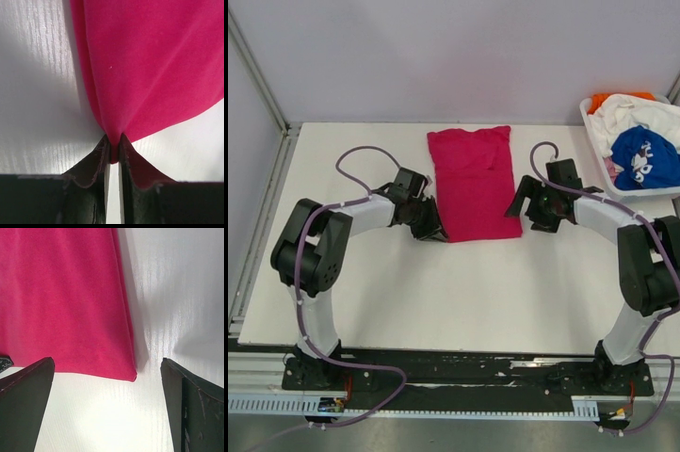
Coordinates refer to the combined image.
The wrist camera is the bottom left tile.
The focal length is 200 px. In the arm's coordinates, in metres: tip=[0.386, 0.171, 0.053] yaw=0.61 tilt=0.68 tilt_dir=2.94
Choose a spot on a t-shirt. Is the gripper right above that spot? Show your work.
T-shirt: at (48, 298)
Spot straight below the gripper: (122, 348)
Offset right in the picture: about -0.075 m
Offset up in the picture: about 0.038 m
Picture right, in the arm's axes = (cos(yaw), sin(yaw)) = (cos(0.61), sin(0.61)) = (0.820, 0.573)
Picture up, in the arm's axes = (-sin(yaw), cos(yaw)) = (-0.573, 0.820)
Move = offset right * picture right + offset up * picture up = -0.075 * (0.820, 0.573) + 0.038 * (-0.573, 0.820) = (-0.083, -0.012) m
Target = tip + move = (0.386, 0.171) + (-0.083, -0.012) = (0.303, 0.159) m
Distance to move = sqrt((-0.083)^2 + (-0.012)^2) = 0.084 m
Lined up (within 0.02 m)? 0.084 >= 0.02, so no
